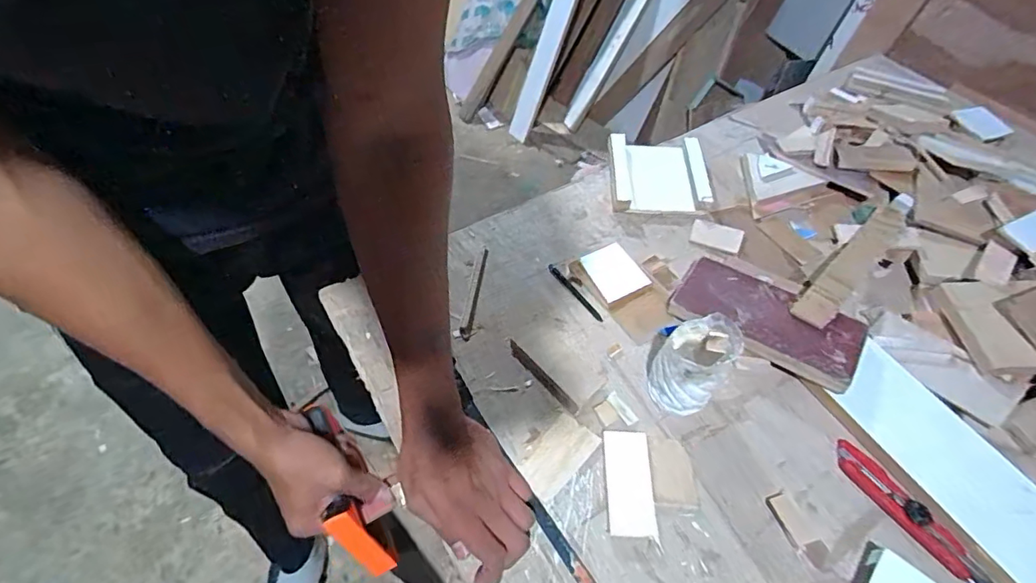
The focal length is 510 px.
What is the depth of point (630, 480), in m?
0.484
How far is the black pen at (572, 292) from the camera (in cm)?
62.9
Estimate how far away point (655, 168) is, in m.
0.720
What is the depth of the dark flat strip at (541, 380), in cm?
55.8
